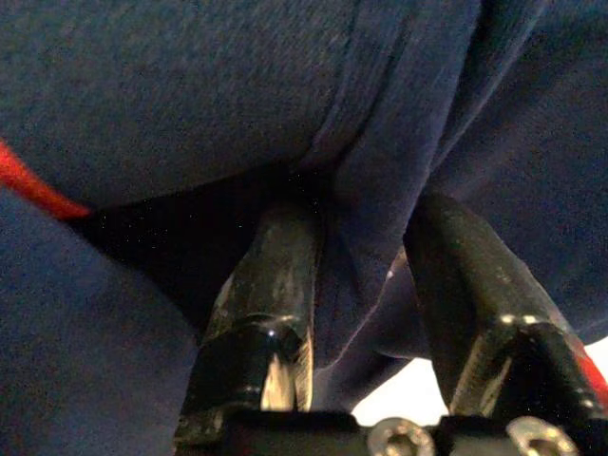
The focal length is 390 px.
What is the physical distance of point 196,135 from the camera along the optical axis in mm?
60

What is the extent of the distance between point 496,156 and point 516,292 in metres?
0.05

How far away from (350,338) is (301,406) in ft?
0.13

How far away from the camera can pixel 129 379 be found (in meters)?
0.09

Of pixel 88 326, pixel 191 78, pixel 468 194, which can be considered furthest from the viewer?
pixel 468 194

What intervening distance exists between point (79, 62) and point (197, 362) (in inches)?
1.84

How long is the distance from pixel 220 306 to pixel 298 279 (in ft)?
0.04

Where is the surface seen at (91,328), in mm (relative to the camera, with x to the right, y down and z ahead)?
(-43, 22, 77)

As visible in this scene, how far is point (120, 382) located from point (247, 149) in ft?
0.20

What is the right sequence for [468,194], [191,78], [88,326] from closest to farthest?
1. [191,78]
2. [88,326]
3. [468,194]

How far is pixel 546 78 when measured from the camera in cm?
8.6

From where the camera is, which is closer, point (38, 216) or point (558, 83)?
point (38, 216)

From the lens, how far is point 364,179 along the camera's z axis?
0.227 ft

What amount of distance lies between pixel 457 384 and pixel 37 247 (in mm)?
76

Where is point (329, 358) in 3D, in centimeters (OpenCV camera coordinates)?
(0.7, 4.0, 11.0)

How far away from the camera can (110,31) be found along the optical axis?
53mm

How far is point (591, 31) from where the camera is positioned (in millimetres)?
78

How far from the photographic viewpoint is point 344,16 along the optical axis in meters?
0.05

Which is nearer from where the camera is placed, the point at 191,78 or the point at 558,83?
the point at 191,78

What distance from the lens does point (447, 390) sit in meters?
0.07

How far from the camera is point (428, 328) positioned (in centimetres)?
7.5

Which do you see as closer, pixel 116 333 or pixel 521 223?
pixel 116 333

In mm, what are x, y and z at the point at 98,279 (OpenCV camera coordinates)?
(-42, 12, 76)
